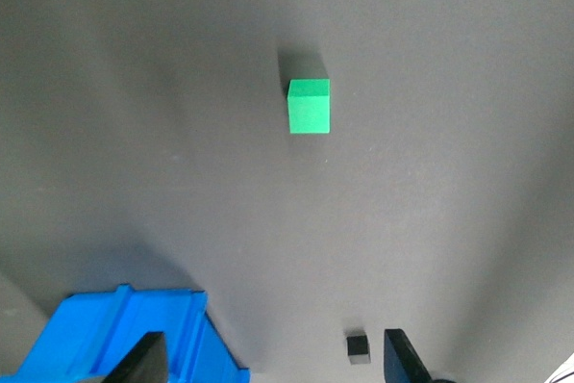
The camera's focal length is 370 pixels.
For the arm to point straight at the green cube, its up/down shift in the gripper's own frame is 14.8 centimeters up.
Relative to the end effector, the green cube falls on the right.
